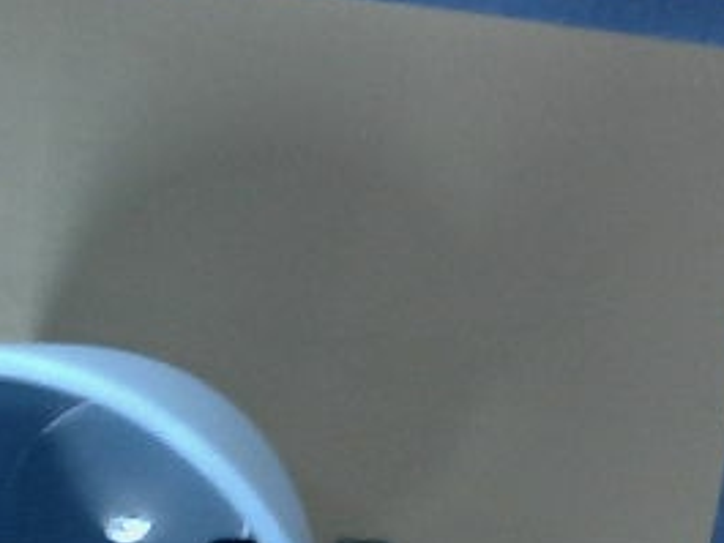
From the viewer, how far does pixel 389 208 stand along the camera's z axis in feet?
0.802

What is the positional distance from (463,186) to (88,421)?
0.277ft

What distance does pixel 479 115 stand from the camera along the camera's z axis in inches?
9.59

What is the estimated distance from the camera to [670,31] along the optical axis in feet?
0.800

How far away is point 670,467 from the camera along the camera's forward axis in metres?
0.253

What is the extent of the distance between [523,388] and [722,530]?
0.157 feet

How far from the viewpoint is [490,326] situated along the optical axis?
0.248 m

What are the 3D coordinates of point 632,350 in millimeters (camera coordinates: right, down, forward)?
(51, 15, 250)

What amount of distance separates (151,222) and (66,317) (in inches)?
0.98

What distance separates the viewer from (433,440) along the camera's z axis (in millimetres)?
250

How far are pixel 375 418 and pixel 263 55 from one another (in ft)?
0.238

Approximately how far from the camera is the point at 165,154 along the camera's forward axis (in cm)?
24.1

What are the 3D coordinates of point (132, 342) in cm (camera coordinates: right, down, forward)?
(-4.4, 1.4, 24.5)

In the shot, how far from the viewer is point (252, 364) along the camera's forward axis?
246 millimetres

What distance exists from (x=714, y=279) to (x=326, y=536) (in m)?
0.088

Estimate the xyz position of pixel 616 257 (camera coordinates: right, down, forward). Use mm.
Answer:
(47, -2, 248)

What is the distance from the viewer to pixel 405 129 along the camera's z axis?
24.3 centimetres
